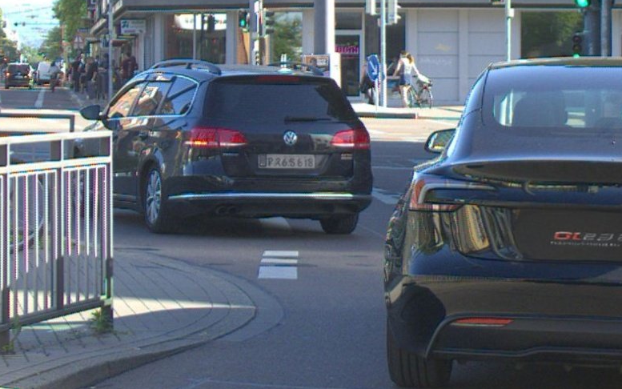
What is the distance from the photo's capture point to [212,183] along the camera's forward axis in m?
21.9

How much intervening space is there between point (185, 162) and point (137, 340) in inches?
335

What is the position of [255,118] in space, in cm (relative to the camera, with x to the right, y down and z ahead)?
(-44, -61, 2193)

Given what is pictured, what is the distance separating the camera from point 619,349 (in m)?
10.7

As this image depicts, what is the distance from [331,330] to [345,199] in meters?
7.35

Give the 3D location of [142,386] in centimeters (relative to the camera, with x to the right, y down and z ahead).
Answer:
(-74, 83, 1200)

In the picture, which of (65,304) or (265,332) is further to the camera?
(265,332)

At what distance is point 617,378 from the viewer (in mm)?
10738

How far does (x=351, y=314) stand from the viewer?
50.8ft

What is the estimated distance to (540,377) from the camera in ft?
35.5

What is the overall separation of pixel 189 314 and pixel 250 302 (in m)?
1.15

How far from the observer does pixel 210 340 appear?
13788 millimetres

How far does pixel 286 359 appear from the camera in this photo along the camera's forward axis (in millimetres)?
13200

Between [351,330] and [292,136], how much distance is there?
7100 mm

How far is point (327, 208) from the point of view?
72.1ft

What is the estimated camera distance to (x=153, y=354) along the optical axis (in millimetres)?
13055

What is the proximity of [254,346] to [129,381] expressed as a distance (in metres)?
1.74

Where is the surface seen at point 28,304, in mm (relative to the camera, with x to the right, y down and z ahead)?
(-1268, 493, 12319)

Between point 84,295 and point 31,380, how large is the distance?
1.44 m
